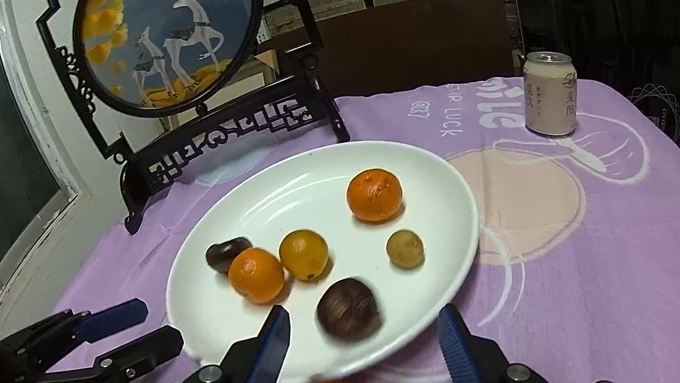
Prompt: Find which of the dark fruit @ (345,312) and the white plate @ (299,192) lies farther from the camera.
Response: the white plate

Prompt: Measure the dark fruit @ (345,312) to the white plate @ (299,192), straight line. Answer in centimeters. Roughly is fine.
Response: 18 centimeters

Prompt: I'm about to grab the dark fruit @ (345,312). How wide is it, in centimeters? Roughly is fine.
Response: 4 centimeters

